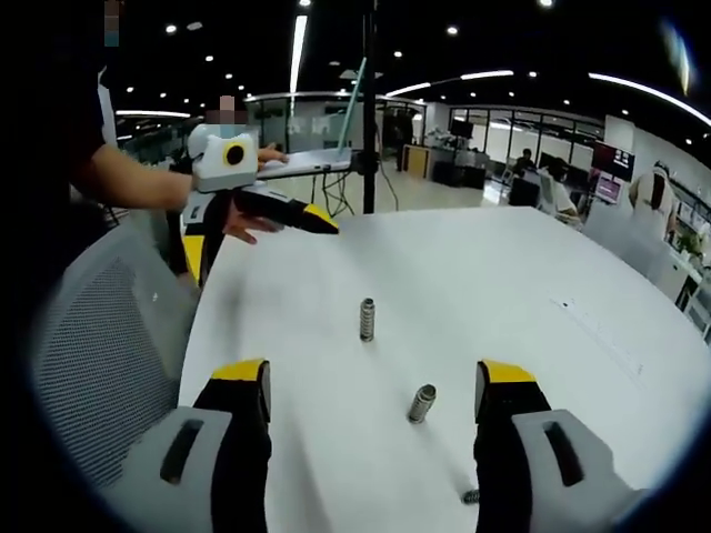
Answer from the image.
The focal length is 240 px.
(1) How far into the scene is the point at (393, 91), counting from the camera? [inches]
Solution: Roughly 199.3 in.
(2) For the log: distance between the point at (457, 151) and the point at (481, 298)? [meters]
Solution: Approximately 5.435 m.
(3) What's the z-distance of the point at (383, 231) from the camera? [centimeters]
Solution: Depth: 54.9 cm.
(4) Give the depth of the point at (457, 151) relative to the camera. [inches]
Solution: Its depth is about 185.6 in.
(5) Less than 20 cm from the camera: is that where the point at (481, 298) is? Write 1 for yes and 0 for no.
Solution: 0
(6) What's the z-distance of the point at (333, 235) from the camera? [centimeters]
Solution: Depth: 51.7 cm.
